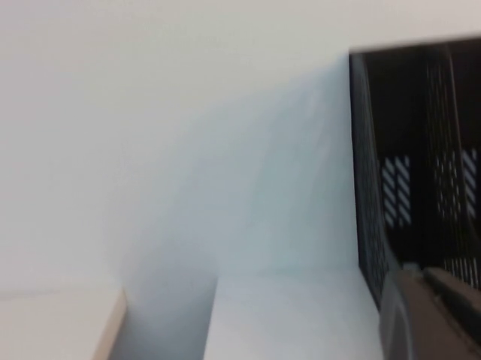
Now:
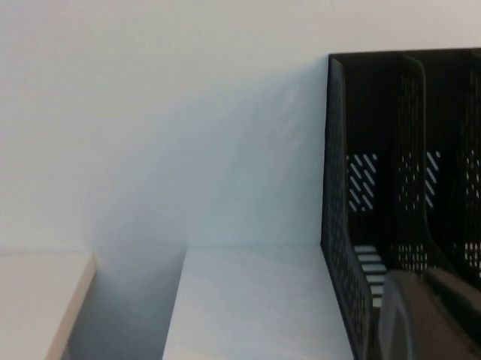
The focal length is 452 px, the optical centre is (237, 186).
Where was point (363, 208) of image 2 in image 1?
[400, 222]
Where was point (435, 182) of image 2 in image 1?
[474, 187]
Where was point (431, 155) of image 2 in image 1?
[468, 155]
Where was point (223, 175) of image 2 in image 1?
[250, 193]
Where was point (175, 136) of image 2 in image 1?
[200, 156]
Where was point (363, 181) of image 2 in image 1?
[397, 189]
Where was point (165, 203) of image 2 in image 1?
[193, 226]
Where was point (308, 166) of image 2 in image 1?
[338, 178]
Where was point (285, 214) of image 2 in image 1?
[317, 231]
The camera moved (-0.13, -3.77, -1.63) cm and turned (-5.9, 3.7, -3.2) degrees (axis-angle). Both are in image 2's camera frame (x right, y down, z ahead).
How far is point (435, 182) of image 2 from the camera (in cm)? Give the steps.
Match in image 1: (474, 187)
Lens distortion: small
Without the rotation = (474, 187) rotated by (5.9, -3.7, 3.2) degrees = (440, 153)
Disparity in y = 153 - 182 = -29 px
Pixels from centre = 153 - 186 = -33 px
Depth = (focal length * move down - pixels from centre * move ahead) / disparity = (452 * (-3.77) - (-33) * (-1.63)) / (-29) = (-1704.04 - 53.79) / (-29) = -1757.83 / (-29) = 60.6 cm
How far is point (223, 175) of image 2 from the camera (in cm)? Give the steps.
Match in image 1: (250, 193)
Lens distortion: small
Without the rotation = (250, 193) rotated by (5.9, -3.7, 3.2) degrees = (222, 146)
Disparity in y = 146 - 175 = -29 px
Pixels from centre = 146 - 186 = -40 px
Depth = (focal length * move down - pixels from centre * move ahead) / disparity = (452 * (-3.77) - (-40) * (-1.63)) / (-29) = (-1704.04 - 65.2) / (-29) = -1769.24 / (-29) = 61.0 cm
